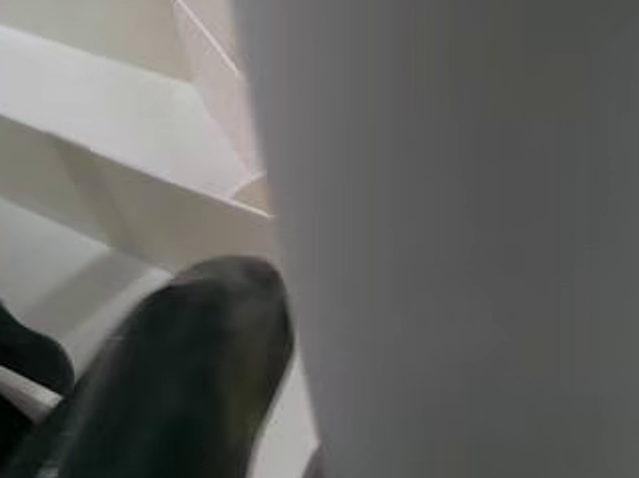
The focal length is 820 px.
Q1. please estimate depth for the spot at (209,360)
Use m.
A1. around 0.069 m

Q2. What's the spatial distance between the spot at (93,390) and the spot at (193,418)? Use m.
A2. around 0.009 m

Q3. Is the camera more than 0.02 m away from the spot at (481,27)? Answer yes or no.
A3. yes

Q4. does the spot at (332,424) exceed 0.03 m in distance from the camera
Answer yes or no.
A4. yes

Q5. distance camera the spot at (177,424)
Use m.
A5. around 0.063 m

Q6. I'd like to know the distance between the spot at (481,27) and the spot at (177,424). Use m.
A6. around 0.038 m

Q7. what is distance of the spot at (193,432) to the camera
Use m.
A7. around 0.063 m

